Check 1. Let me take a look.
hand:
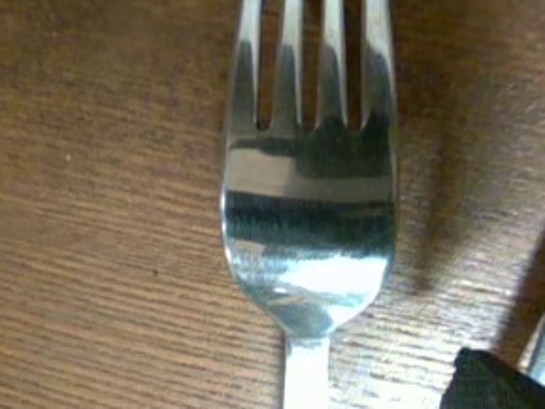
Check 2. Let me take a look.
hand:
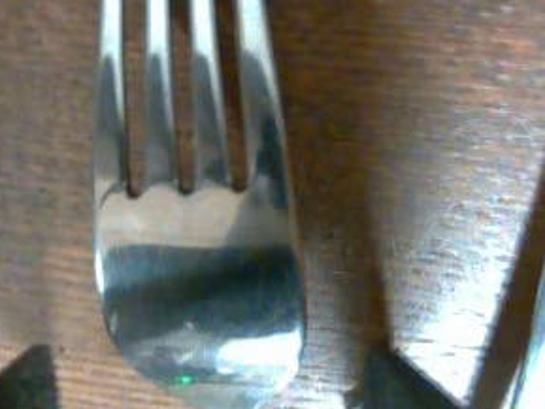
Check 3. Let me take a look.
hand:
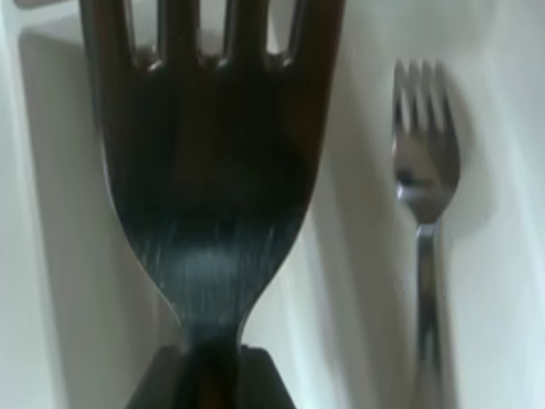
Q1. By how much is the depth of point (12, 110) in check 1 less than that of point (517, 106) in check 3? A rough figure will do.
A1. 16 centimetres

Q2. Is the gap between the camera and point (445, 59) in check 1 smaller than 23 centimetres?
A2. Yes

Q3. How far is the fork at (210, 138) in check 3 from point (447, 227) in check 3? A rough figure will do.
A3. 21 centimetres

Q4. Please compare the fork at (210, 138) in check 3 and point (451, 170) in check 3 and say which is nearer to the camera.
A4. The fork at (210, 138) in check 3

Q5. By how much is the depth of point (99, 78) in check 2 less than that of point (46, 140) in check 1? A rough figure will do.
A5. 3 centimetres

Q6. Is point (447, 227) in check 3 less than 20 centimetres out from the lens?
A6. No

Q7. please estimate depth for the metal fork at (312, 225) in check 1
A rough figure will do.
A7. 10 centimetres

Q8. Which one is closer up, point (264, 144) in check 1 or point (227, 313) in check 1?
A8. Point (264, 144) in check 1

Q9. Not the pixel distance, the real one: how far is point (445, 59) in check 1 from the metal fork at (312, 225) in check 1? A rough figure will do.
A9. 4 centimetres

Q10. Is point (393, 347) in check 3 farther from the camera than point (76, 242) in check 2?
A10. Yes

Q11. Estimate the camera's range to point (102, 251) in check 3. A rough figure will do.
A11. 27 centimetres

